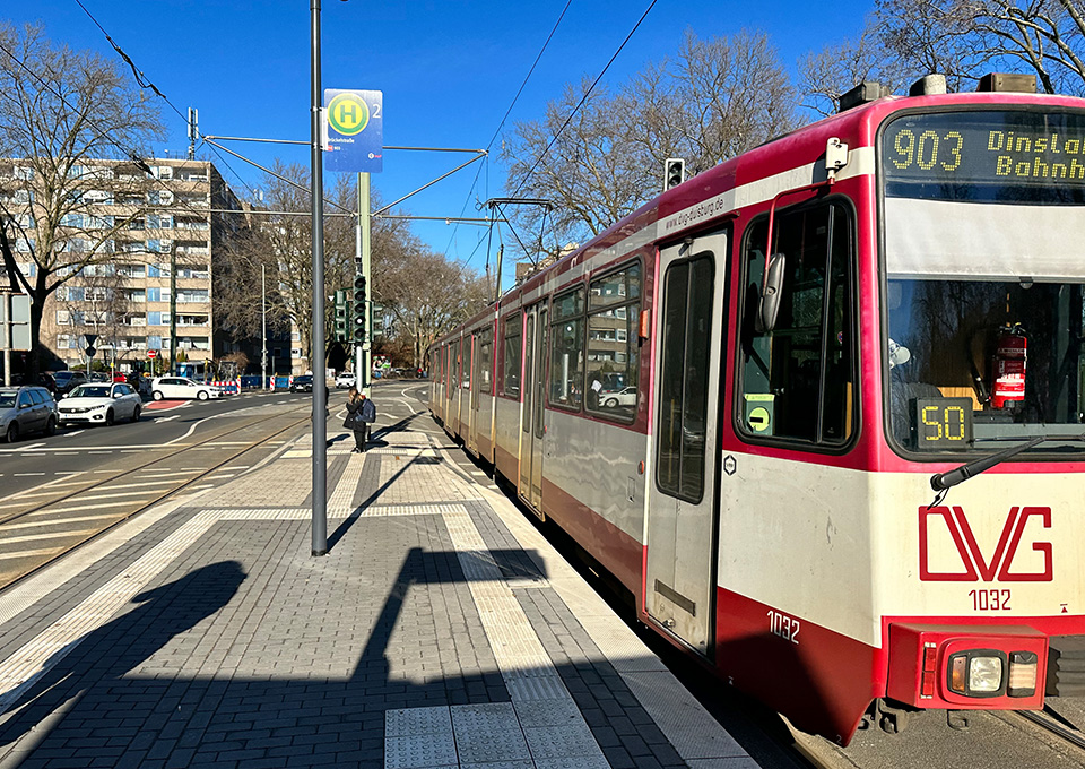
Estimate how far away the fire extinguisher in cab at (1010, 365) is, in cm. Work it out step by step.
Edges: (1014, 323), (1009, 407)
True span ≈ 37.6 cm
Apparent span = sqrt((1014 - 1009)^2 + (407 - 323)^2) = 84 px
Focal length ≈ 820 px
Distance = focal length * true span / apparent span = 820 * 37.6 / 84 = 367.0 cm
